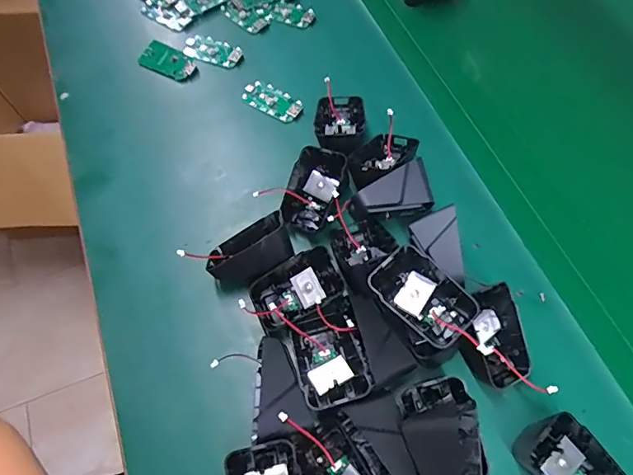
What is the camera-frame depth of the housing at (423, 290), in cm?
32.3
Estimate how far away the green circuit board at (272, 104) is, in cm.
46.8
